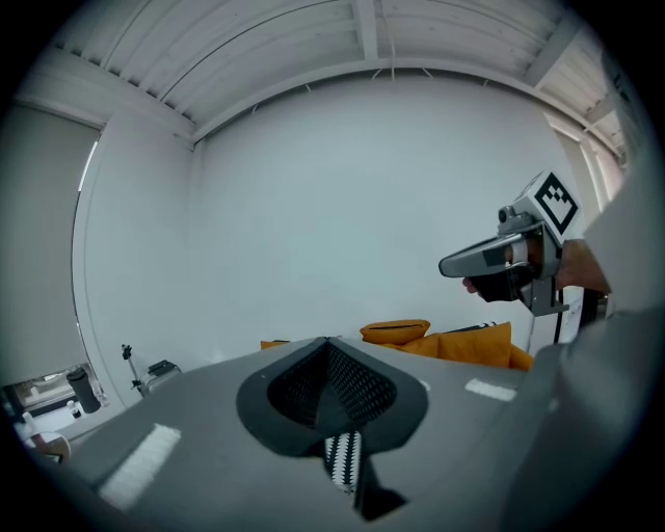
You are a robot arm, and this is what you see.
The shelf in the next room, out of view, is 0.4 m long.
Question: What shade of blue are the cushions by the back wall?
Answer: They aren't blue; they're orange-yellow.

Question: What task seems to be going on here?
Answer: Handling something with hand-held grippers

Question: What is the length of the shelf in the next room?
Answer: 0.4 m

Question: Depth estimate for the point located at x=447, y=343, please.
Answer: 67.6 cm

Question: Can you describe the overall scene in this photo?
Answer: This is a wide fisheye view of a room with pale walls and a ribbed ceiling with beams. A grey surface fills the lower part, with dark textured gripper fingers at its centre and cushions behind it. At the right, a device with a black-and-white marker cube is visible, and assorted items sit at the lower left.

